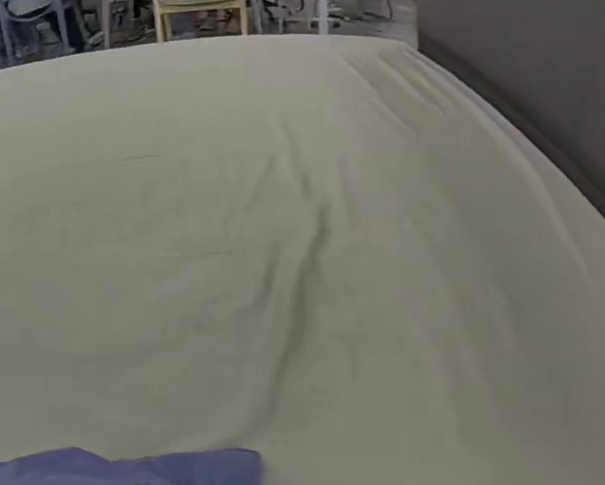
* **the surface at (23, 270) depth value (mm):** 399
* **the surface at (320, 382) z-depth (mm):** 335
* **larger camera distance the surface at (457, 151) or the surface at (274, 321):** surface at (457, 151)
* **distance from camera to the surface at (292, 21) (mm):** 3800
